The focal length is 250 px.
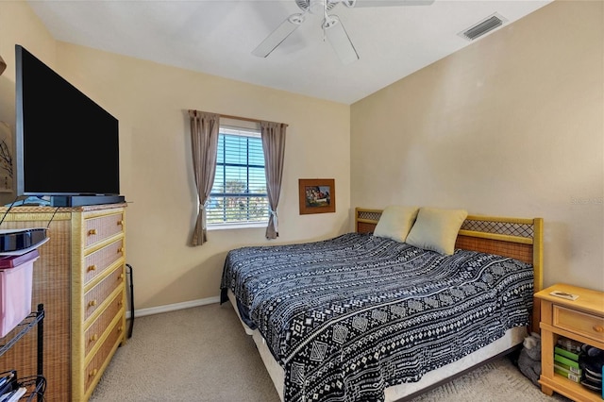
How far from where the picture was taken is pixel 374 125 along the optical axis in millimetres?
3602

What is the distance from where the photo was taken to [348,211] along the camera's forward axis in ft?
13.3

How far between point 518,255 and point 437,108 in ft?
5.46

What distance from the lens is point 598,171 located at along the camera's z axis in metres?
1.74

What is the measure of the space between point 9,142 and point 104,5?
4.08 ft

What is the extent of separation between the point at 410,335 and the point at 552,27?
2.57 meters

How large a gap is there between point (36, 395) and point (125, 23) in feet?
8.83

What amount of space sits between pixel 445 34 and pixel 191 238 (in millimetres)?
3374

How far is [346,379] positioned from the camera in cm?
119

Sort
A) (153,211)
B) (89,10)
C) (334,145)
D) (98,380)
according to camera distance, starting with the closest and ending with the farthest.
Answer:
1. (98,380)
2. (89,10)
3. (153,211)
4. (334,145)

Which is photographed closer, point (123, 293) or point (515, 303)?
point (515, 303)

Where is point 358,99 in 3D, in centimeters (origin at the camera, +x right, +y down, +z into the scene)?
(86, -156, 383)

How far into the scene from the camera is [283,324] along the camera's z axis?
1313mm

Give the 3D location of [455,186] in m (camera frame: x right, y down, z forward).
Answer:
(1.60, -0.15, 2.61)

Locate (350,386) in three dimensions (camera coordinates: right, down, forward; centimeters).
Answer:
(23, 89, 120)

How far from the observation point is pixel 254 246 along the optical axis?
128 inches

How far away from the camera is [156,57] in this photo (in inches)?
106

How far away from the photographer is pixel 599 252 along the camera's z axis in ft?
5.70

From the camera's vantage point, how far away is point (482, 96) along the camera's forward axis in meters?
2.38

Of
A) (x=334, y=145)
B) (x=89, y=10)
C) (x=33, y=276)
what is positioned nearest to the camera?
(x=33, y=276)

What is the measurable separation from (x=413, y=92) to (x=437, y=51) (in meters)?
0.51

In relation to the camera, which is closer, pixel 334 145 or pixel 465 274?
pixel 465 274

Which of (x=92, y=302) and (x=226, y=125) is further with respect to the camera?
(x=226, y=125)
